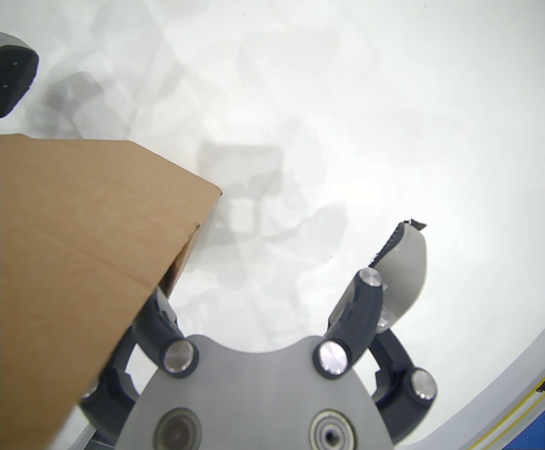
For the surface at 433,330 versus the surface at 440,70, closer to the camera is the surface at 440,70.
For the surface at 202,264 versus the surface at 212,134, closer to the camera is the surface at 212,134.
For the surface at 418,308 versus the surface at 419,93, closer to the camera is the surface at 419,93.
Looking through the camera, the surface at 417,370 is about 6.4 centimetres away.
